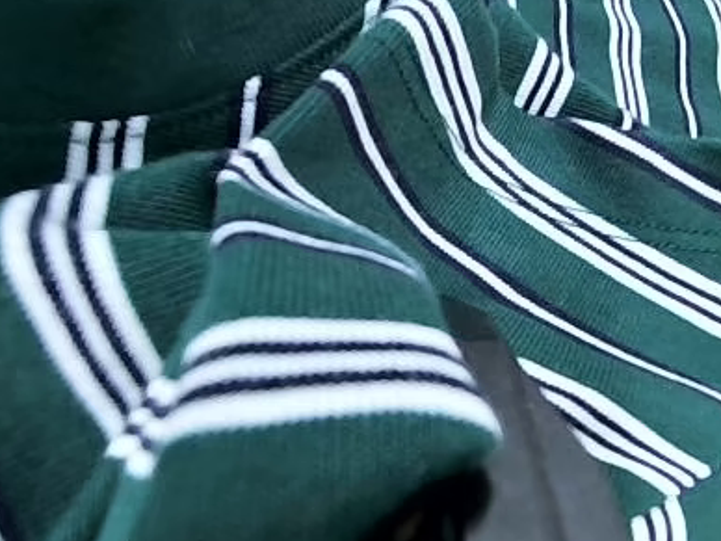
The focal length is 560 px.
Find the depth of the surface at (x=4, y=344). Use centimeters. It's about 8.9 centimeters away.
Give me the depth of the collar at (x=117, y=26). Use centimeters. Somewhere near 10.6 centimeters.
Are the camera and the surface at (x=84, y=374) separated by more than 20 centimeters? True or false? false
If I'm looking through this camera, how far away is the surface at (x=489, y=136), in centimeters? Maybe 11.5 centimeters.
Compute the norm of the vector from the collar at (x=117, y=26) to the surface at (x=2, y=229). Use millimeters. About 41 millimeters, straight-line.
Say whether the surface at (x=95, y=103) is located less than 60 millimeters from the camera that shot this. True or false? false
